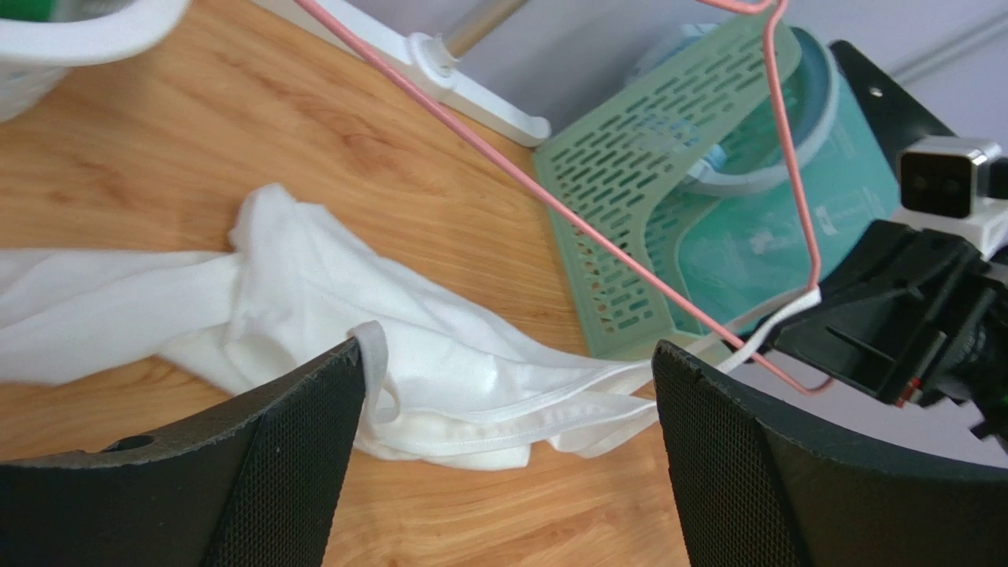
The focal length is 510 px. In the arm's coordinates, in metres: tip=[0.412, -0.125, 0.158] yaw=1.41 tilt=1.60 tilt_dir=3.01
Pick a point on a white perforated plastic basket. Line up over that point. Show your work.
White perforated plastic basket: pixel (43, 48)
Where the gripper would land: (264, 481)
Error right in the picture: about -0.135 m
Error up in the picture: about 0.055 m
Picture right, in the arm's axes = (cos(yaw), sin(yaw)) = (cos(1.41), sin(1.41)) = (0.160, 0.987)
Picture up, in the arm's axes = (-sin(yaw), cos(yaw)) = (-0.987, 0.160)
Move = error right * picture right + error up * picture up = -0.135 * (0.160, 0.987) + 0.055 * (-0.987, 0.160) = (-0.076, -0.124) m
New position = tip + move = (0.412, -0.125) + (-0.076, -0.124) = (0.336, -0.249) m
Length of the move = sqrt((-0.076)^2 + (-0.124)^2) = 0.145 m
Lined up already (within 0.02 m)? 0.145 >= 0.02, so no
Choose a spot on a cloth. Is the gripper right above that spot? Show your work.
Cloth: pixel (239, 313)
Where the gripper would land: (264, 481)
Error right in the picture: about -0.046 m
Error up in the picture: about 0.050 m
Picture right, in the arm's axes = (cos(yaw), sin(yaw)) = (cos(1.41), sin(1.41)) = (0.160, 0.987)
Picture up, in the arm's axes = (-sin(yaw), cos(yaw)) = (-0.987, 0.160)
Move = error right * picture right + error up * picture up = -0.046 * (0.160, 0.987) + 0.050 * (-0.987, 0.160) = (-0.057, -0.037) m
New position = tip + move = (0.412, -0.125) + (-0.057, -0.037) = (0.355, -0.162) m
Length of the move = sqrt((-0.057)^2 + (-0.037)^2) = 0.068 m
Lined up (within 0.02 m)? 0.068 >= 0.02, so no
